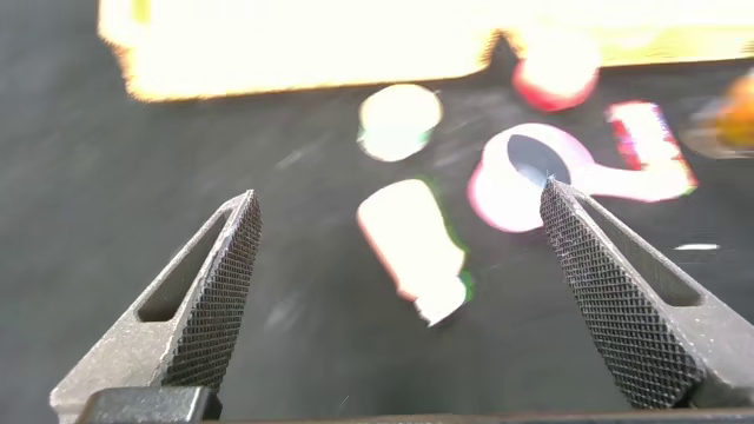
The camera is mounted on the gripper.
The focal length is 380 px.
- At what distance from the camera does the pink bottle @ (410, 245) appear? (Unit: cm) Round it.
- ~30 centimeters.
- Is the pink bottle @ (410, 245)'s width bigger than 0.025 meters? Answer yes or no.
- Yes.
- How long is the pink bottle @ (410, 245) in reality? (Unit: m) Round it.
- ~0.11 meters.
